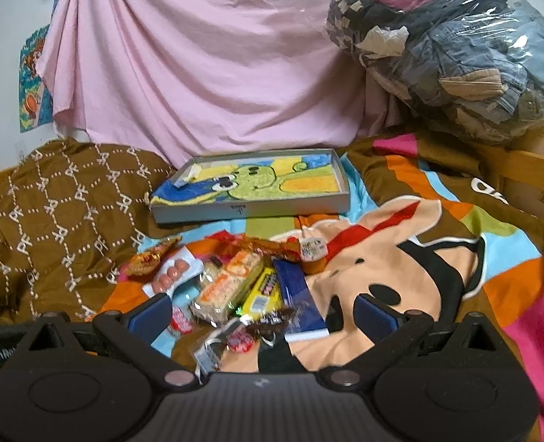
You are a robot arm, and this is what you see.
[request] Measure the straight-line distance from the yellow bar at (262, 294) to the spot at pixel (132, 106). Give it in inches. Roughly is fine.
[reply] 23 in
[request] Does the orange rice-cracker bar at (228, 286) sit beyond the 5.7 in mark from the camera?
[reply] Yes
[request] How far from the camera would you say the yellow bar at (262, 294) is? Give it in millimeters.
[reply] 335 mm
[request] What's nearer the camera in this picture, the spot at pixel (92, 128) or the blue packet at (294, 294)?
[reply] The blue packet at (294, 294)
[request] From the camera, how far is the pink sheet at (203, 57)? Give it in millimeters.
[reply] 623 mm
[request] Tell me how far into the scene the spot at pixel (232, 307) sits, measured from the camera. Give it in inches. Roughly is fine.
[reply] 12 in
